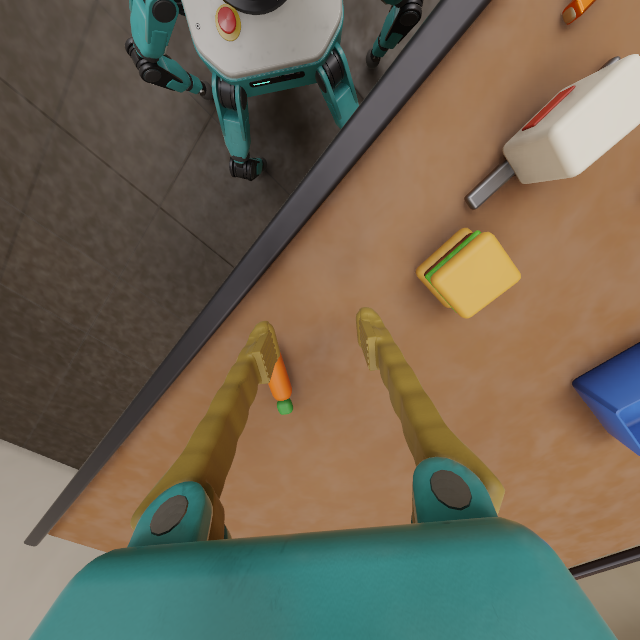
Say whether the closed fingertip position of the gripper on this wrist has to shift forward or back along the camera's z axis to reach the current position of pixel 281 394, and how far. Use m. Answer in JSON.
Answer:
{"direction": "forward", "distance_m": 0.083}

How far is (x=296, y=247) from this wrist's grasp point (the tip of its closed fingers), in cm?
9.0

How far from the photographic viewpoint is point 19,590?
1209 millimetres

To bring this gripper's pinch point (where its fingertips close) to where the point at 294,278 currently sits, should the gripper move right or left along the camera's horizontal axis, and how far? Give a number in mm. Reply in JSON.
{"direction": "left", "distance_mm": 23}

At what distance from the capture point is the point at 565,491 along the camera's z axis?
1.279ft

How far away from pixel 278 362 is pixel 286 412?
0.067m

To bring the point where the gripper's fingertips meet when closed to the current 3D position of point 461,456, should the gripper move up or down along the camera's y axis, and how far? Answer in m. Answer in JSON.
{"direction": "down", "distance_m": 0.030}

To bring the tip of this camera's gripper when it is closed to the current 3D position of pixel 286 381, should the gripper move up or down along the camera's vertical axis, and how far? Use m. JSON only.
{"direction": "down", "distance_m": 0.059}

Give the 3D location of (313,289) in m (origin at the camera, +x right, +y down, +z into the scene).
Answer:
(-0.007, -0.031, 0.231)

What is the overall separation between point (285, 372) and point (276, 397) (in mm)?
32

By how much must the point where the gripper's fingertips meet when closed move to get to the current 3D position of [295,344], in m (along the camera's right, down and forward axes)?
(-0.025, 0.017, 0.082)

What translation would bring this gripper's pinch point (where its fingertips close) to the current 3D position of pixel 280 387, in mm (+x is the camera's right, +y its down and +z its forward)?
(-42, 65, 79)

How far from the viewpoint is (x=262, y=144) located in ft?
2.763

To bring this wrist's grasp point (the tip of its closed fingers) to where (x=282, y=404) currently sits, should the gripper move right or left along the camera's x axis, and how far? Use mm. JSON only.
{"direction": "left", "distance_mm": 41}

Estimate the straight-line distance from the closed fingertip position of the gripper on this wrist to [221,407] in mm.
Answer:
89

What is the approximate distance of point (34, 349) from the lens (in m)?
1.209

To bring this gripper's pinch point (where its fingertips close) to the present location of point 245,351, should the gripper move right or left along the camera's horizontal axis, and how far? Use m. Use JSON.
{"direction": "left", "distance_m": 0.045}

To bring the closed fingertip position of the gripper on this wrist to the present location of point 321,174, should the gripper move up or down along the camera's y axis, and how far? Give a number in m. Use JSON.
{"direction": "up", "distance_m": 0.125}

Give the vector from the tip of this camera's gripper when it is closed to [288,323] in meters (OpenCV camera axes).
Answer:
(-0.032, -0.007, 0.071)

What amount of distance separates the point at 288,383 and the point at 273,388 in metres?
0.018
